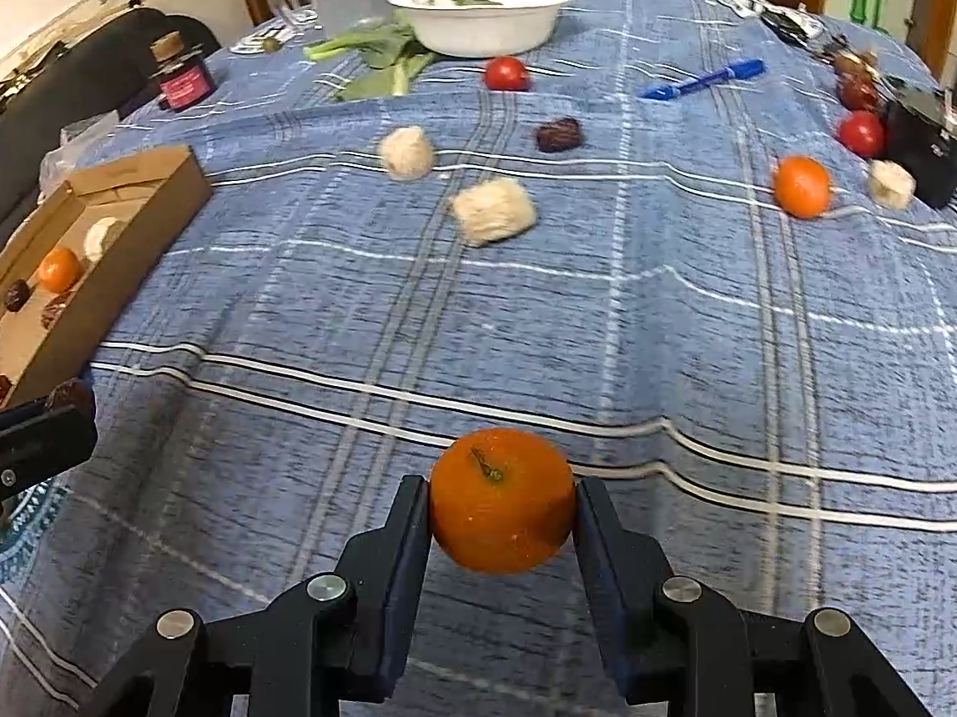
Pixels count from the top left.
> Judging by the image, how wide do you think the tangerine at pixel (502,490) is? I need it in cm.
3.2
> If I'm looking through this camera, how far away is the tangerine at pixel (502,490)? I need it in cm.
10.6
> Give me the direct distance from the tangerine at pixel (502,490) to the white bowl at pixel (526,17). I need it in cm.
34.9
